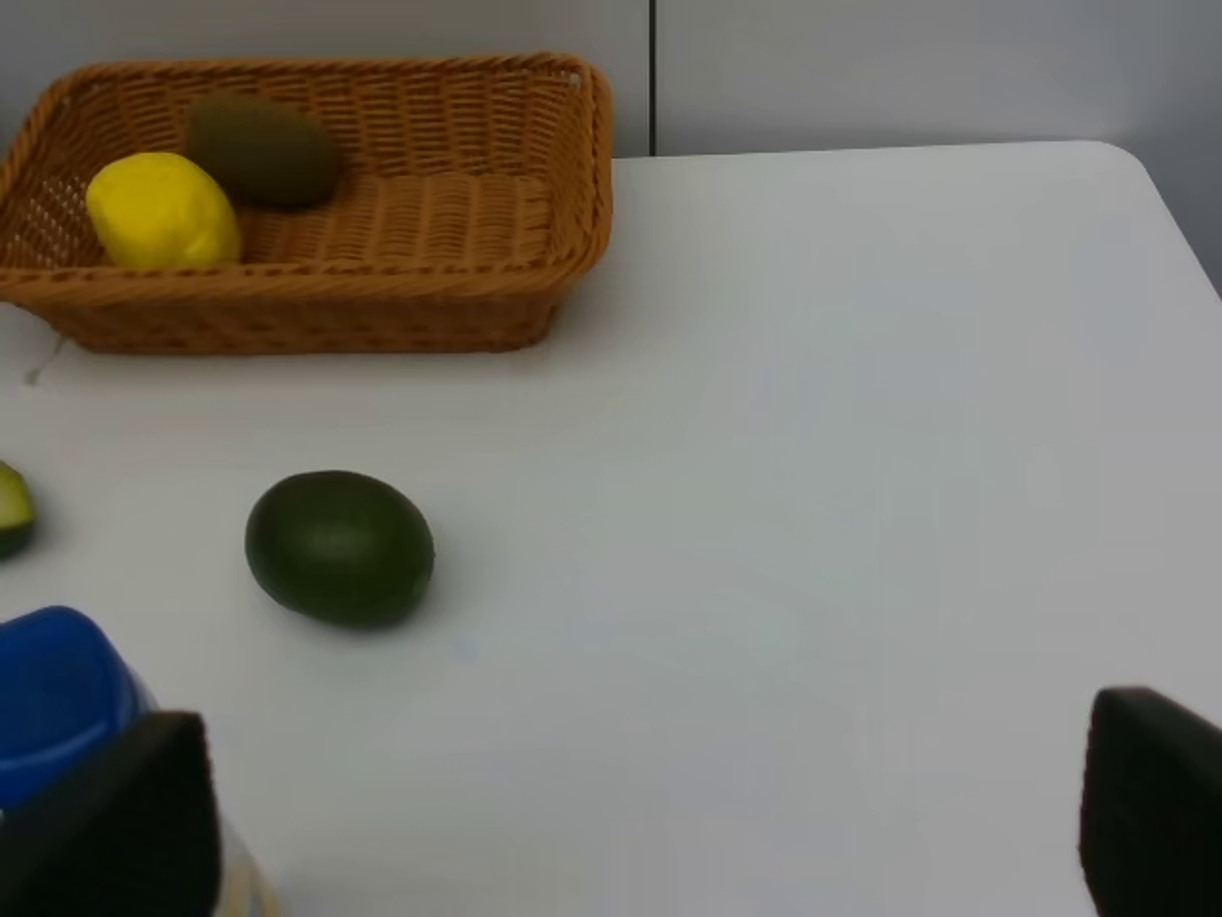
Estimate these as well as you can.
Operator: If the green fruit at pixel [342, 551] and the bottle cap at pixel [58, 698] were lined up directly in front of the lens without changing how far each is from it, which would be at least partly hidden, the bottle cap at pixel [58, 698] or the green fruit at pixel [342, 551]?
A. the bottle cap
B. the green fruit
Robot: B
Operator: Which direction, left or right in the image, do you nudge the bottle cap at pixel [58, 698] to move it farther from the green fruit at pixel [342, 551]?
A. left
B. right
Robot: A
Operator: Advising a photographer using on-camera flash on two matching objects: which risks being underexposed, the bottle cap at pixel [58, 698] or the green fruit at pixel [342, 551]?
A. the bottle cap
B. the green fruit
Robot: B
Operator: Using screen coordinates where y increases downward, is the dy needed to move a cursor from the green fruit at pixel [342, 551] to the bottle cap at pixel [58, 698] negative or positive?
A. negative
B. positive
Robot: B
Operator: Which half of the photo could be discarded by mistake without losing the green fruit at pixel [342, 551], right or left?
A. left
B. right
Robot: B
